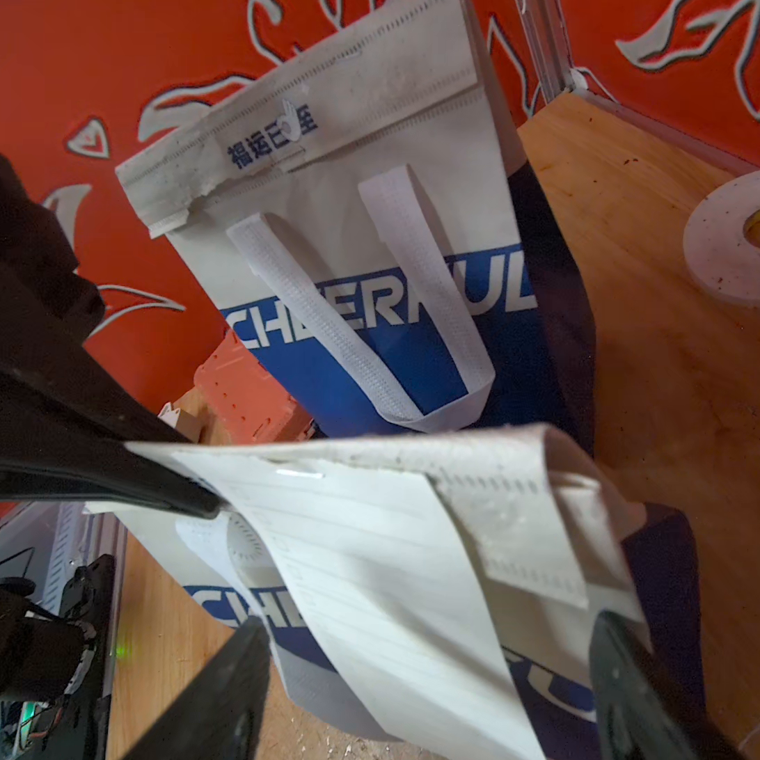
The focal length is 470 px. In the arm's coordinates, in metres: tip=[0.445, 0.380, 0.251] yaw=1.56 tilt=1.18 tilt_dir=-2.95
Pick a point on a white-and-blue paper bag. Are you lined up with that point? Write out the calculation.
White-and-blue paper bag: pixel (429, 452)
Going straight down, the gripper lands at: (467, 654)
Offset right in the image ≈ 0.016 m, ignoring height (the point only appears left of the landing spot because of the viewpoint)
Offset up in the image ≈ 0.019 m
Image right, in the arm's axes = (cos(yaw), sin(yaw)) = (cos(1.56), sin(1.56)) = (0.011, 1.000)
Image up, in the arm's axes = (-sin(yaw), cos(yaw)) = (-1.000, 0.011)
Move = offset right × image right + offset up × image up = 0.016 × (0.011, 1.000) + 0.019 × (-1.000, 0.011) = (-0.019, 0.016) m
Goal = tip + move = (0.445, 0.380) + (-0.019, 0.016) = (0.426, 0.396) m
Distance to move = √((-0.019)² + 0.016²) = 0.025 m
Lined up (within 0.02 m)? 0.025 ≥ 0.02, so no
